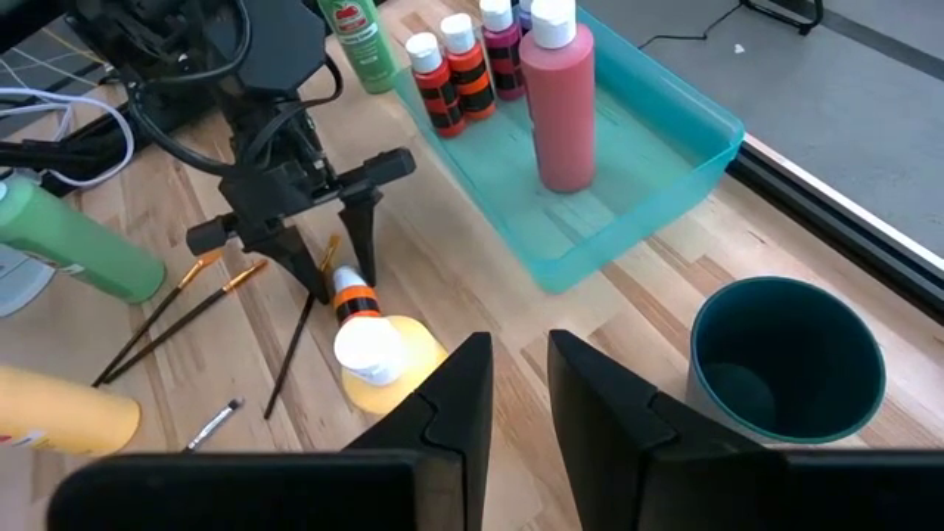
Keeping the pink paint bottle at [499, 27] where it is, which way must the translucent green tray at [670, 137] be moved to reach it, right or left?
(A) right
(B) left
(B) left
In screen terms, is the translucent green tray at [670, 137] up or down from the pink paint bottle at [499, 27]?
(A) up
(B) down
(B) down
In the picture, would the red bottle at [431, 68] be moved right or left to get to the translucent green tray at [670, 137]?
(A) left
(B) right
(B) right
Approaching the red bottle at [431, 68]: gripper down or up in the image?
(A) up
(B) down
(A) up
